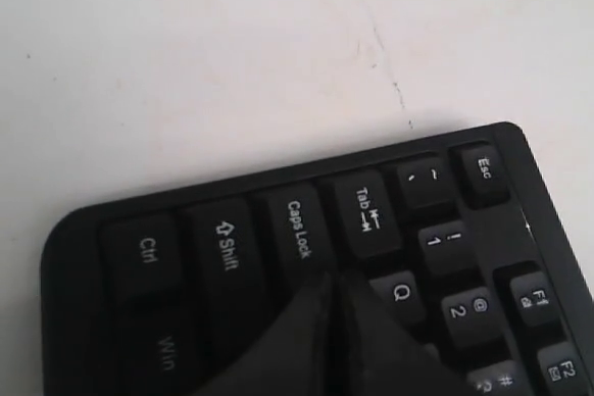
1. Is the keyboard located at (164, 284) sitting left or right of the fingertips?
left
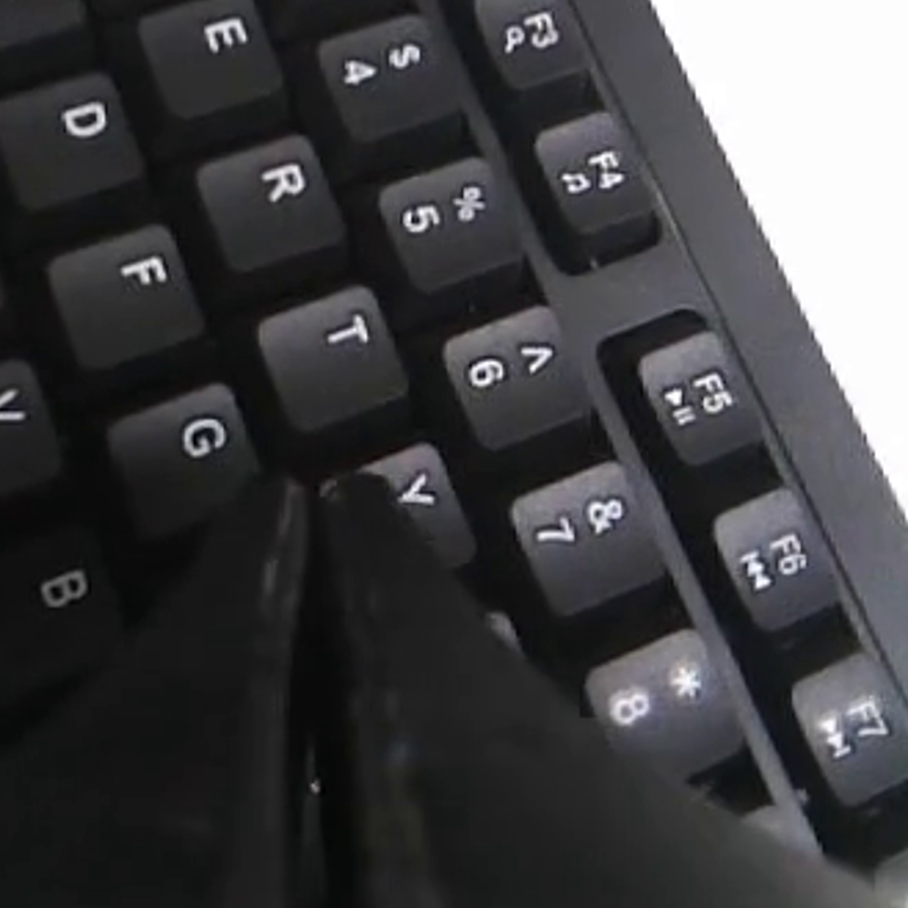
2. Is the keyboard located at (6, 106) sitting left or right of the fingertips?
left
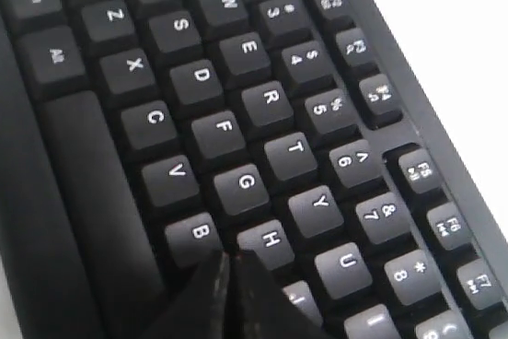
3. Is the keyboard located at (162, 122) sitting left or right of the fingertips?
left
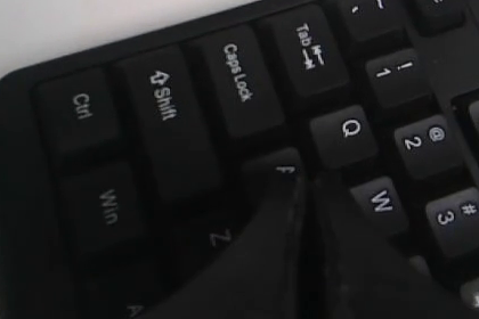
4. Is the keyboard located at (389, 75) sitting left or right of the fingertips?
right
